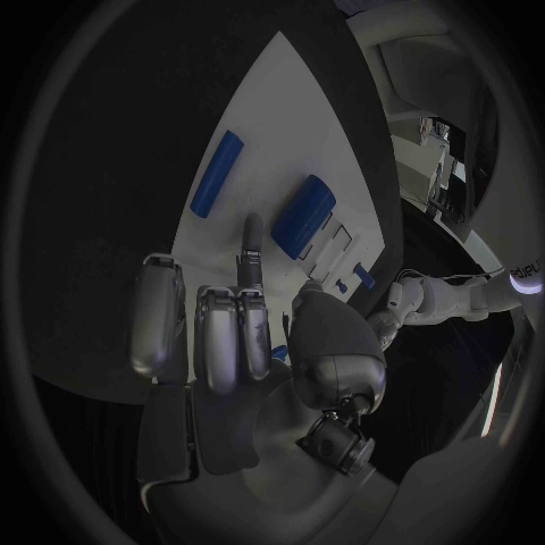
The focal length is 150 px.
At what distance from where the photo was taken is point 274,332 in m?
0.258

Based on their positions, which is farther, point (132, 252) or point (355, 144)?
point (355, 144)

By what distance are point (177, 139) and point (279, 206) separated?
99 millimetres

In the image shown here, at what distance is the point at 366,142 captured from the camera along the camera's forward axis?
5.72 inches

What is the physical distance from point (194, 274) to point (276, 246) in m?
0.087

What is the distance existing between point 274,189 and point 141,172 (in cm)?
10.9

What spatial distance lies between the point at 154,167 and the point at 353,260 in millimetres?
293

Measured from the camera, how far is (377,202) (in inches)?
8.43

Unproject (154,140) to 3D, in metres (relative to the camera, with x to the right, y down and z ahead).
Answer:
(-0.078, -0.072, 0.072)

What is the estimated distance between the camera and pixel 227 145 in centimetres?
8.4

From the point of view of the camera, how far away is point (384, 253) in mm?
338

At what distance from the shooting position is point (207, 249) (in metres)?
0.129

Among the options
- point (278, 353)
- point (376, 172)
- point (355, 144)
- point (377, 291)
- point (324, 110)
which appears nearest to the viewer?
point (324, 110)

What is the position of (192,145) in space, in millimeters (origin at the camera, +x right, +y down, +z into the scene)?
(-54, -72, 87)

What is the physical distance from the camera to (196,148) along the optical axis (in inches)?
3.50

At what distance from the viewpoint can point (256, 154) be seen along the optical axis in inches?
4.23

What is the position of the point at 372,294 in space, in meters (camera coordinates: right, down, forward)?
(0.373, 0.065, 0.472)

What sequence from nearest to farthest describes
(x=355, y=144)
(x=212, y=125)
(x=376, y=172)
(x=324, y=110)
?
(x=212, y=125) → (x=324, y=110) → (x=355, y=144) → (x=376, y=172)

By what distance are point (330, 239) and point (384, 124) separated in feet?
0.544

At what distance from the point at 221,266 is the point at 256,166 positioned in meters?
0.080

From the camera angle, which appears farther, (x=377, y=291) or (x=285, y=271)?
(x=377, y=291)

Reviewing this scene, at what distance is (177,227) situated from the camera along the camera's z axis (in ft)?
0.361

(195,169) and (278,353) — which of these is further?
(278,353)
